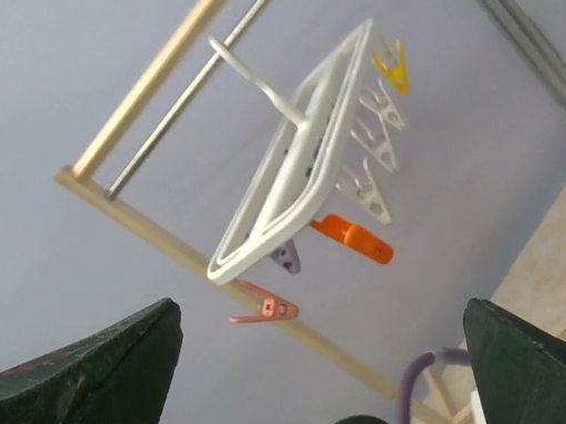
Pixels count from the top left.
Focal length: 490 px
Forward gap along the gripper's axis between gripper tips and the wooden rack @ 149,82?
29 centimetres.
How deep is the orange clip @ 352,238 relative to the fingertips, in the gripper's pointing direction?
13 centimetres.
Relative to where the hand is now, is the wooden rack @ 149,82 left or right?
Left.
I'm aiming for the orange clip @ 352,238: left or right from here?
Right.
